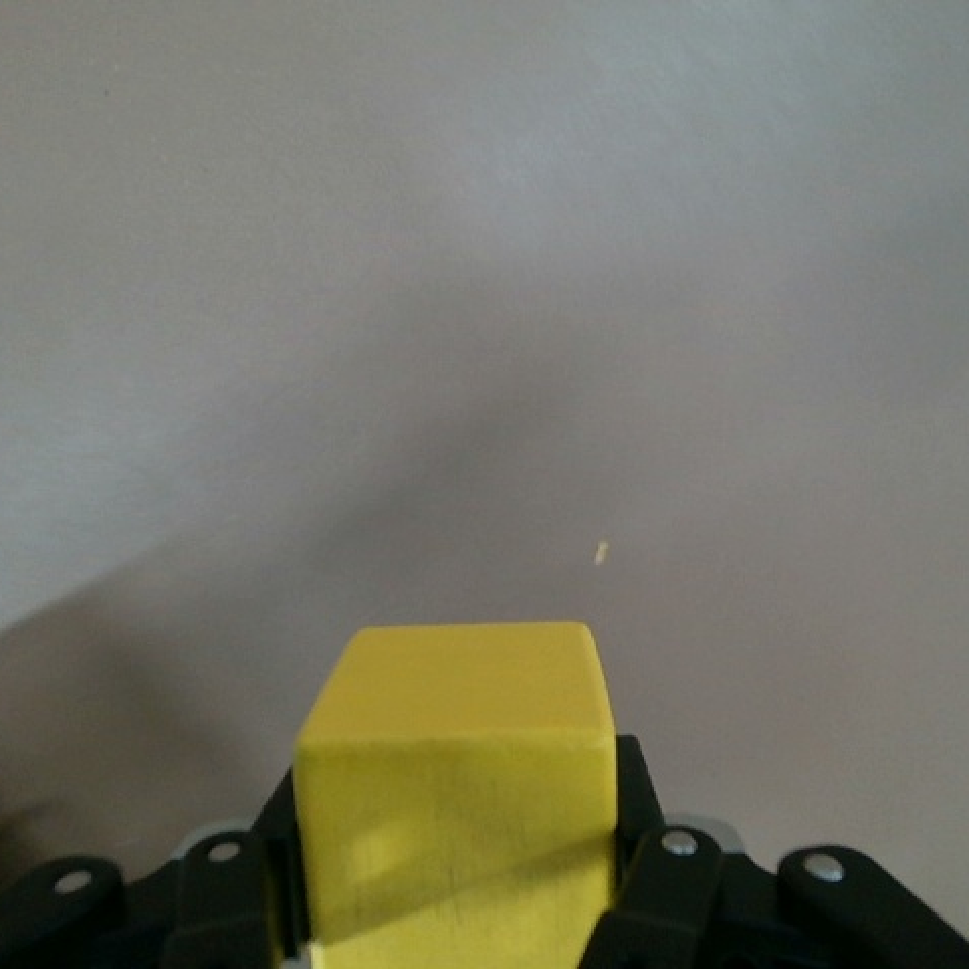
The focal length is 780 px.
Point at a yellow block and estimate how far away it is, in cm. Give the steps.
Location: (459, 772)
Opposite edges: (297, 796), (614, 796)
Span in pixels = 614 - 297 = 317 px
Physical span ≈ 4.8 cm
Distance = focal length × physical span / span in pixels = 780 × 4.8 / 317 = 11.8 cm
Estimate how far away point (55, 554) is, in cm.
37.1
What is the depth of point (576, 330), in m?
0.33
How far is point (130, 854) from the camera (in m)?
0.42
